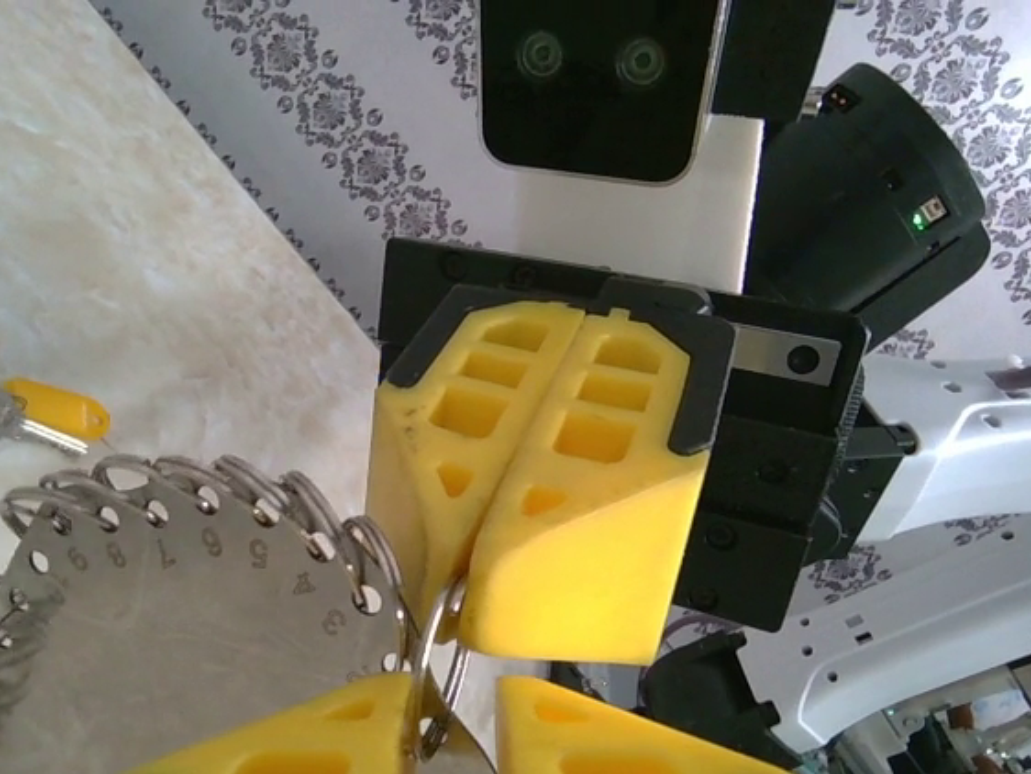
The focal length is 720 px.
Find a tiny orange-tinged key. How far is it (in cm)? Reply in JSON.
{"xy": [65, 411], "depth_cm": 31.4}
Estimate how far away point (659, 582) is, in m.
0.101
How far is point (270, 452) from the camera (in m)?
0.427
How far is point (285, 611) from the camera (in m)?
0.126
